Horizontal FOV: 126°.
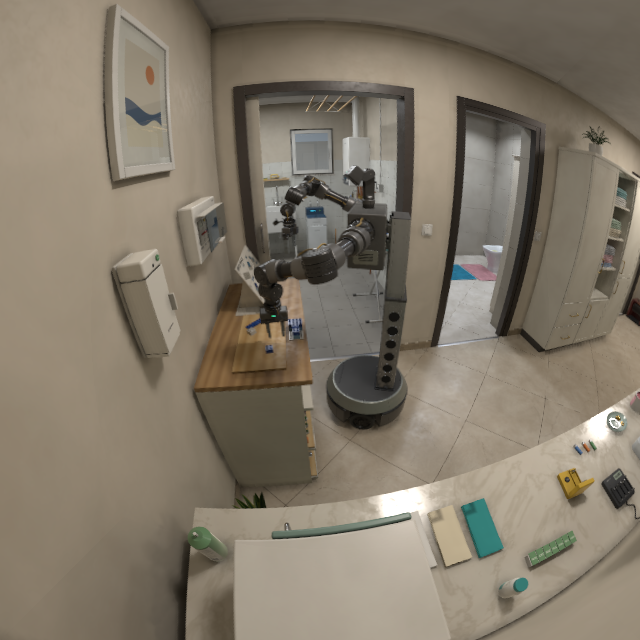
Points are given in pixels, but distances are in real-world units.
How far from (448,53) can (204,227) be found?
2.038 meters

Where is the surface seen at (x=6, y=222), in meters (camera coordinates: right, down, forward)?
(-0.475, -0.148, 0.237)

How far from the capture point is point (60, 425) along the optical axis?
1.127ft

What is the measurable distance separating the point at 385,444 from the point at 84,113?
2064 millimetres

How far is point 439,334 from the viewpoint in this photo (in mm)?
2526

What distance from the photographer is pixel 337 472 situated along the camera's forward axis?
1.567 meters

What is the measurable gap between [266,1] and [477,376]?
3040 mm

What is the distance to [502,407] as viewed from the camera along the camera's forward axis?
6.138 feet

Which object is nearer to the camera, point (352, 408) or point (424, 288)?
point (352, 408)

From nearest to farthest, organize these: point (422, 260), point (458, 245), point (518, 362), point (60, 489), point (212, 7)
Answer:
point (60, 489), point (212, 7), point (422, 260), point (518, 362), point (458, 245)

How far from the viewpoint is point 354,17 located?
43.29 inches

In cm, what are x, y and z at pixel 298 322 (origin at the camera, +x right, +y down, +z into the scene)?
(-9.9, 1.2, 134.4)

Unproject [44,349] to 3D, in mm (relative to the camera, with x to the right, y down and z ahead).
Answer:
(-466, 50, 335)

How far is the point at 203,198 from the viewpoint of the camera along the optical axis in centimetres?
124.9

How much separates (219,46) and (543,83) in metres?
2.545

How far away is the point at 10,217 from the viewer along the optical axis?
9.61 inches

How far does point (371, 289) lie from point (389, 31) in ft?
8.842

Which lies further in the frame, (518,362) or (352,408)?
(518,362)

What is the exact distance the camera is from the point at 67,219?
39.3 cm

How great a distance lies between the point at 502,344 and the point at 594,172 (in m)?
1.885

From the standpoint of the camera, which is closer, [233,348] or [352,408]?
[233,348]

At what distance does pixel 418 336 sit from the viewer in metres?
2.507

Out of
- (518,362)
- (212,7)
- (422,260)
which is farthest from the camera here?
(518,362)
